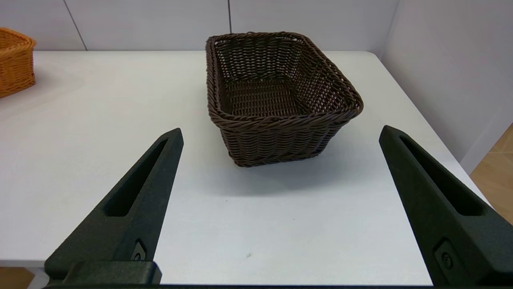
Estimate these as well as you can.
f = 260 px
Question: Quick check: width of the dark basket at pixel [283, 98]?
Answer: 19.2 centimetres

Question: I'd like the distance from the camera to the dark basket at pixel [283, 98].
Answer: 48.8 centimetres

